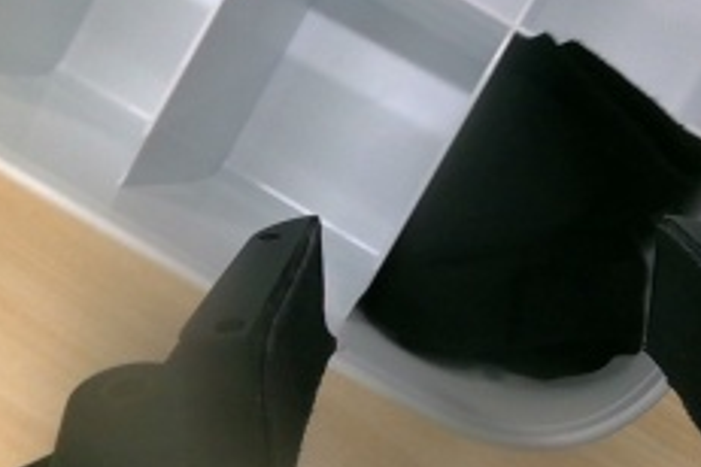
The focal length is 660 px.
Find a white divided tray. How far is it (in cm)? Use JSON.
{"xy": [138, 65], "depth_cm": 20.6}
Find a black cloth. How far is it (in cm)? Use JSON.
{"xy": [556, 244], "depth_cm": 17.0}
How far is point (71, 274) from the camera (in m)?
0.212
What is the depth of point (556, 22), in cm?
19.8
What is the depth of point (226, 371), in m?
0.069
